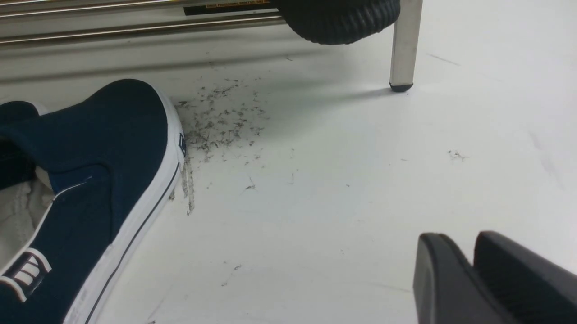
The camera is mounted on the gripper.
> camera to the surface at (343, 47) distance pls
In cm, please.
Around 45.3 centimetres.
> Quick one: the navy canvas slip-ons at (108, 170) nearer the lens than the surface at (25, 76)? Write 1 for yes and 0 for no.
1
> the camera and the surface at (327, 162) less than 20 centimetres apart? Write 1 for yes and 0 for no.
0
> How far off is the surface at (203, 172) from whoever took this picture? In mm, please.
The camera is 325 millimetres from the surface at (203, 172).
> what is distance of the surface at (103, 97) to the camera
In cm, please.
Looks like 31.9 centimetres.
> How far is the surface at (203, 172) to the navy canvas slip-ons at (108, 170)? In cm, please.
8.0 centimetres or so.
